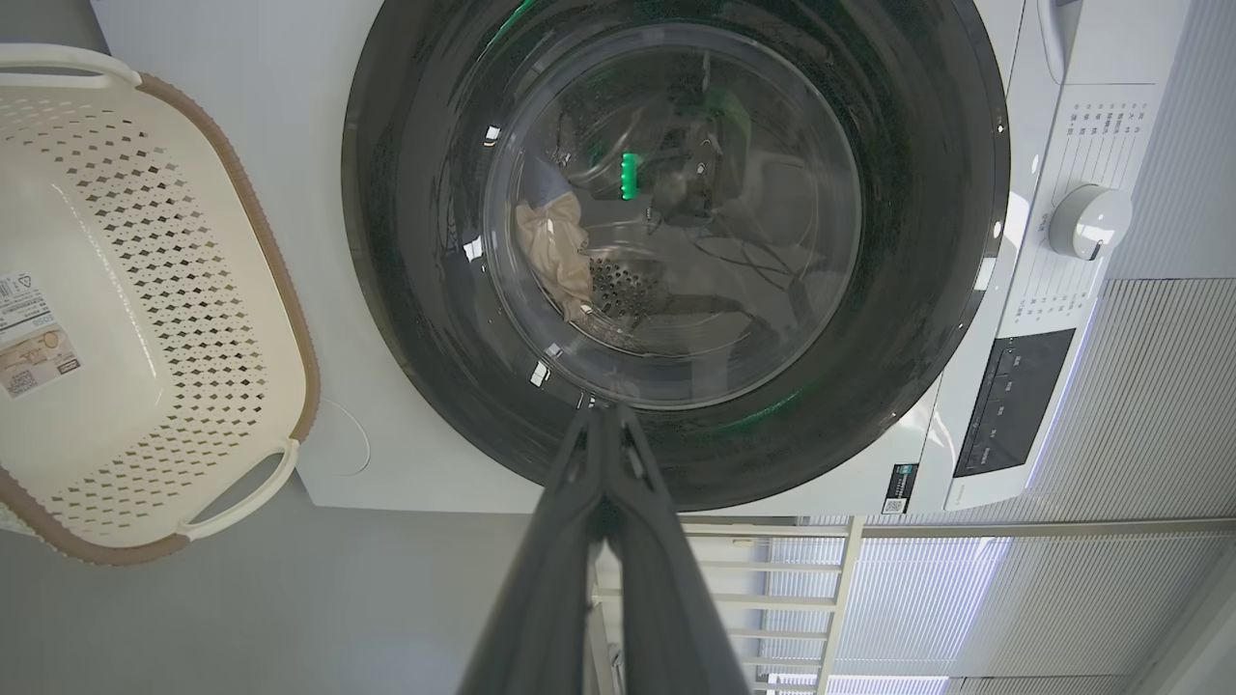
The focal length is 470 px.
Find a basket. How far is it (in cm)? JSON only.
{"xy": [160, 370], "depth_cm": 41.2}
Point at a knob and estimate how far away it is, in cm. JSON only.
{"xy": [1092, 218], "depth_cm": 31.6}
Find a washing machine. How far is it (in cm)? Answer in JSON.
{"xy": [736, 242], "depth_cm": 40.1}
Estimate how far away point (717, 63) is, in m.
0.342
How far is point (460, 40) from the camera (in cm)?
30.2
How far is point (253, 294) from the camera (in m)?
0.400
